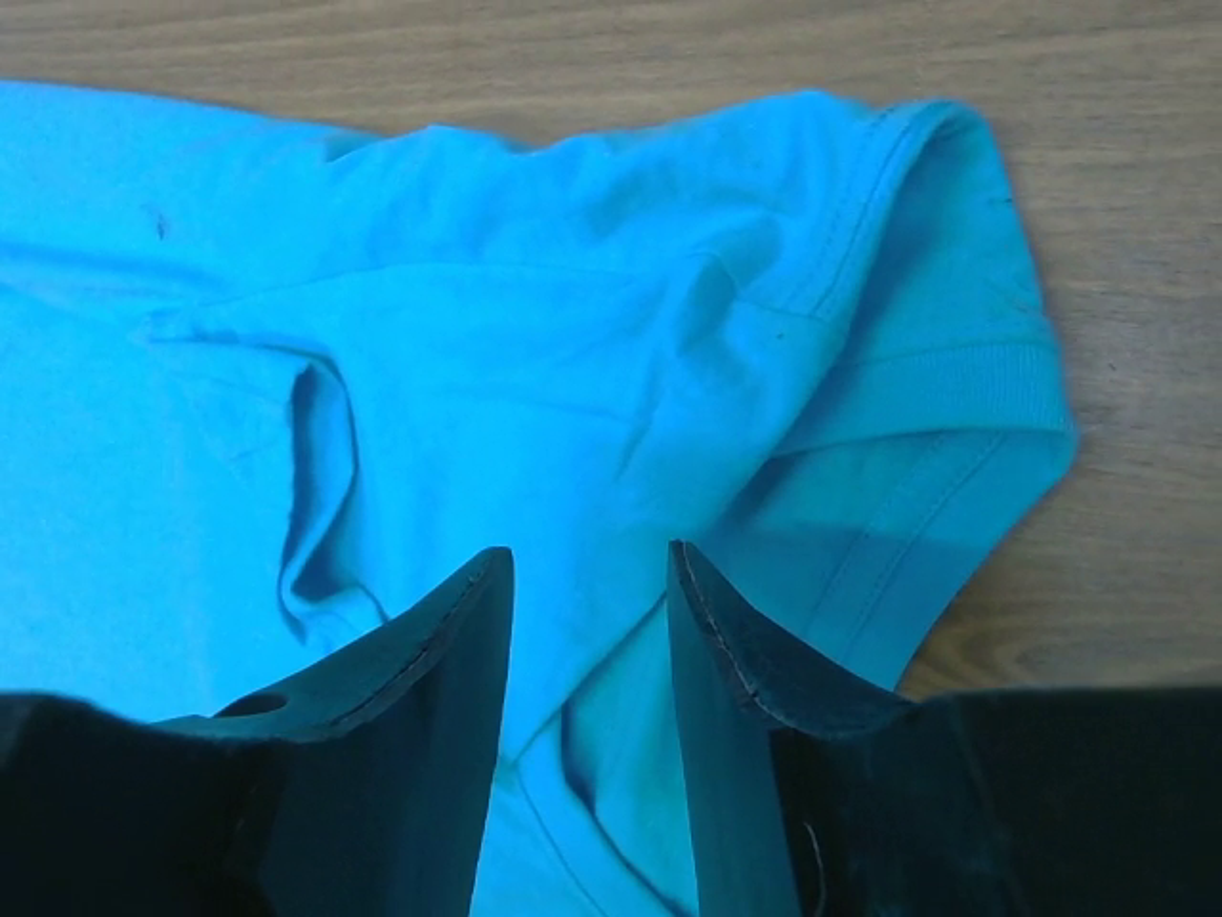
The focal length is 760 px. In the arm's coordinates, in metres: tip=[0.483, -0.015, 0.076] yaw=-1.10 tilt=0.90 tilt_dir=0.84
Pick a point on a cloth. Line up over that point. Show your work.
Cloth: at (316, 362)
Where the gripper would land: (652, 537)
Error right in the image ≈ -0.100 m
Error up in the image ≈ 0.045 m
Image right, in the arm's axes = (cos(yaw), sin(yaw)) = (cos(-1.10), sin(-1.10)) = (0.454, -0.891)
Image up, in the arm's axes = (-sin(yaw), cos(yaw)) = (0.891, 0.454)
Move = error right × image right + error up × image up = -0.100 × (0.454, -0.891) + 0.045 × (0.891, 0.454) = (-0.005, 0.110) m
Goal = tip + move = (0.483, -0.015) + (-0.005, 0.110) = (0.478, 0.095) m
Length of the move = √((-0.005)² + 0.110²) = 0.110 m
Lined up already (within 0.02 m)? 0.110 ≥ 0.02, so no
